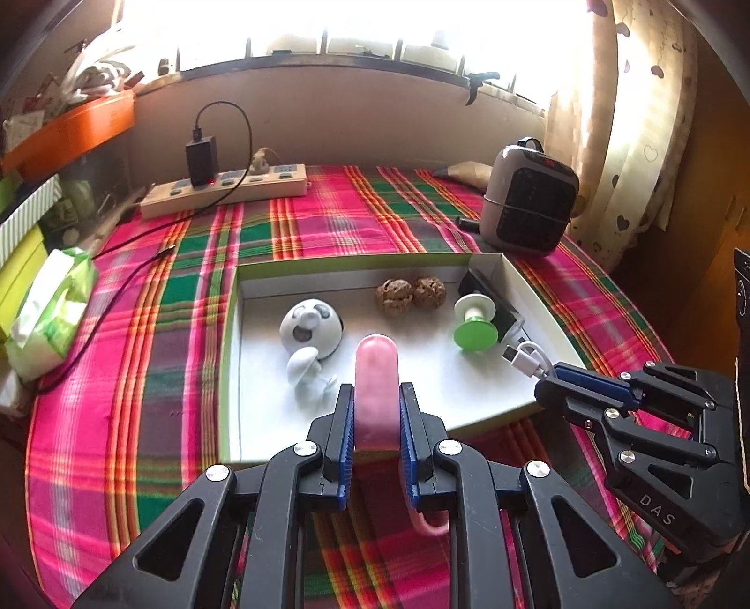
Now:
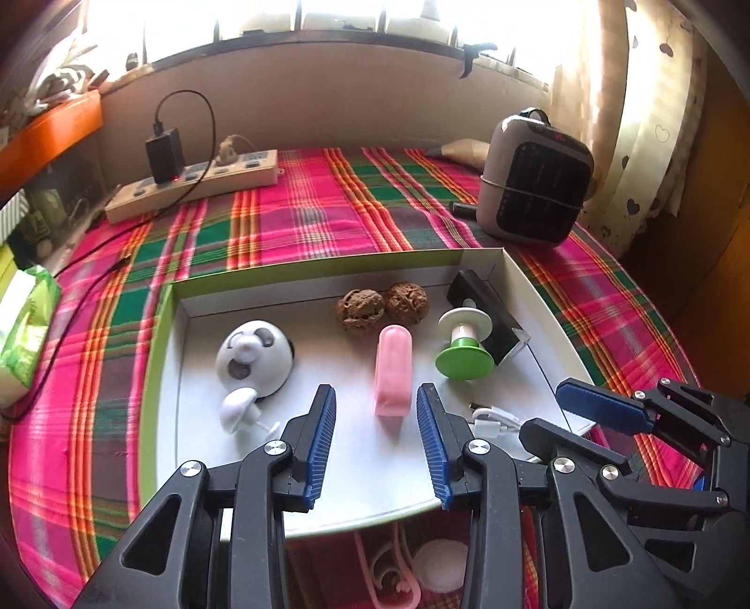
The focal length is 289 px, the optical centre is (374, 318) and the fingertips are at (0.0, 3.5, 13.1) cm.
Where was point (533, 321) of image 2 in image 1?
[527, 311]
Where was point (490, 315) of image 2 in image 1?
[494, 301]
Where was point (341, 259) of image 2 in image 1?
[379, 256]
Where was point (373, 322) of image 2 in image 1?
[405, 303]
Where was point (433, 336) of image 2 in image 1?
[449, 318]
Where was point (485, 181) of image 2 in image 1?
[487, 200]
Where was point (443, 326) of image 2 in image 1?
[459, 308]
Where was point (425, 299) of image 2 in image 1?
[443, 289]
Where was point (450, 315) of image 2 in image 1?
[464, 299]
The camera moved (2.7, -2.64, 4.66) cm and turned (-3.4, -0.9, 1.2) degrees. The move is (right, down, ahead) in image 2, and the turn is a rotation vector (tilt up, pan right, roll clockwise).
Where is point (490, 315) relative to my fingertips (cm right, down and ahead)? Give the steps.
Same point in image 1: (494, 301)
Lens distortion: small
With the camera's turn undone = (494, 301) rotated by (3.4, 0.9, -1.2) degrees = (499, 281)
Shift in y = 281 - 315 = -34 px
Pixels from centre = 281 - 318 = -37 px
Depth = (focal length * move down - pixels from centre * move ahead) / shift = (289 * (-2.64) - (-37) * 4.66) / (-34) = (-762.96 - (-172.42)) / (-34) = -590.54 / (-34) = 17.4 cm
Right of the camera: about 7.3 cm
Down from the camera: about -0.2 cm
From the fingertips = (right, down, depth) - fingertips = (7.3, -0.2, 17.4) - (0.0, 3.5, 13.1) = (7.3, -3.7, 4.3) cm
Between the fingers? no
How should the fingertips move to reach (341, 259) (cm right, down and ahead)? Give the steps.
Same point in image 1: (379, 256)
Lens distortion: small
With the camera's turn undone = (379, 256) rotated by (3.4, 0.9, -1.2) degrees = (382, 238)
Shift in x = 382 - 341 = 41 px
Pixels from centre = 382 - 374 = 8 px
Depth = (focal length * move right - pixels from centre * move ahead) / shift = (289 * 2.7 - 8 * 4.66) / 41 = (780.3 - 37.28) / 41 = 743.02 / 41 = 18.1 cm
Right of the camera = (x - centre x) * depth / focal length = (341 - 374) * 18.1 / 289 = -2.1 cm
Down from the camera = (y - centre y) * depth / focal length = (259 - 318) * 18.1 / 289 = -3.7 cm
From the fingertips = (right, down, depth) - fingertips = (-2.1, -3.7, 18.1) - (0.0, 3.5, 13.1) = (-2.1, -7.2, 5.0) cm
Between the fingers? no
